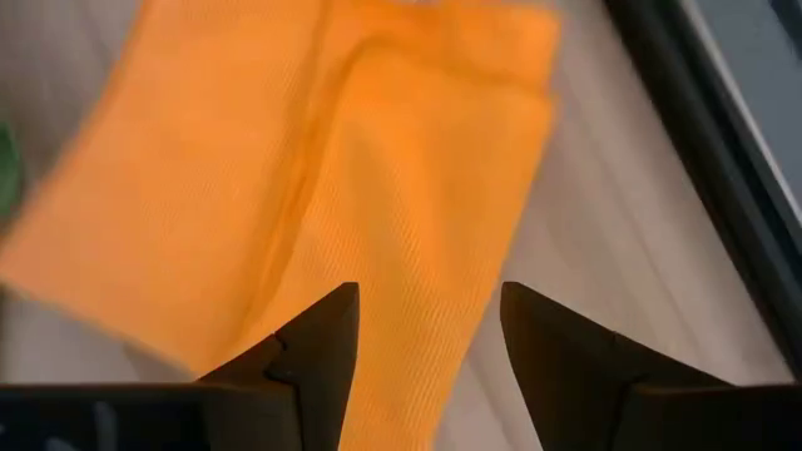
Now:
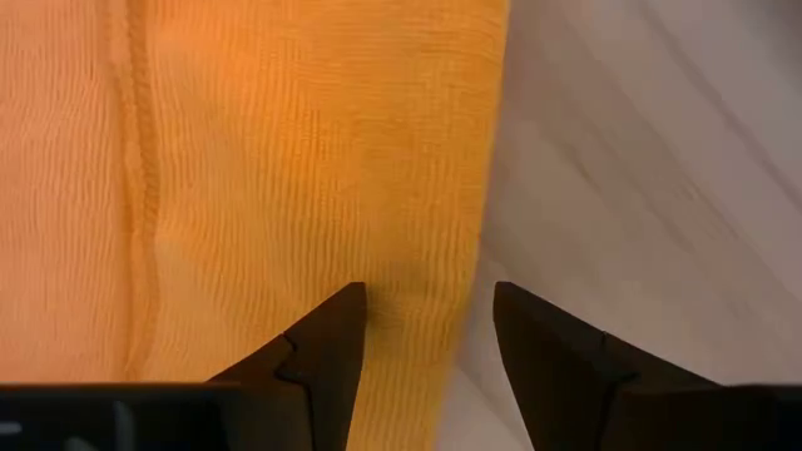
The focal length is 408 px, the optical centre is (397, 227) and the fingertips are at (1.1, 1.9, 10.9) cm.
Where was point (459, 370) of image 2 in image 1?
[467, 364]
